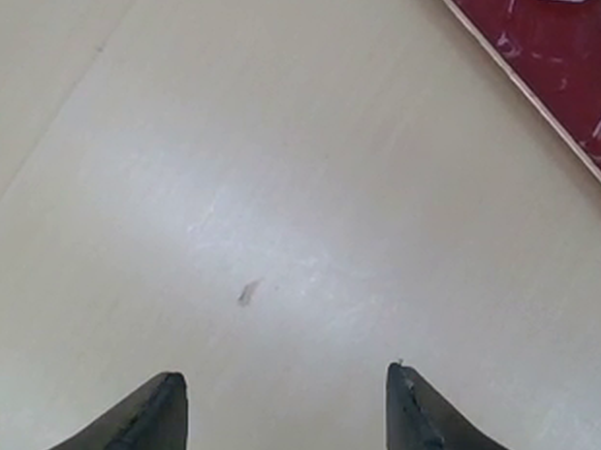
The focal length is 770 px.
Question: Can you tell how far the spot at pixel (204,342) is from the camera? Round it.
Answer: Around 13 inches.

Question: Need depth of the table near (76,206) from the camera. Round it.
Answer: Approximately 15 inches.

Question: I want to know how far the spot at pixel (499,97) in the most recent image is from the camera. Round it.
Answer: Roughly 13 inches from the viewpoint.

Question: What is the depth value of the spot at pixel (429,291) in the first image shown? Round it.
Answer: 13 inches, roughly.

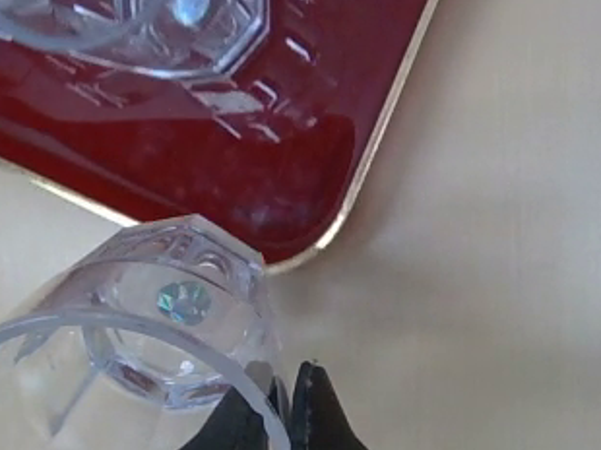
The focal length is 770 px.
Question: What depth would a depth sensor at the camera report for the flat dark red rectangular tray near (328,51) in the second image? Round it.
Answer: About 9 inches from the camera.

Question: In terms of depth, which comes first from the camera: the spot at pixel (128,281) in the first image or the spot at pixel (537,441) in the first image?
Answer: The spot at pixel (537,441) in the first image is closer to the camera.

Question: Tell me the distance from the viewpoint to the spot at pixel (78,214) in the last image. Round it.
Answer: Approximately 10 inches.

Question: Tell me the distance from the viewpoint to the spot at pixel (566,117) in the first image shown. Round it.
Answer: Around 13 inches.

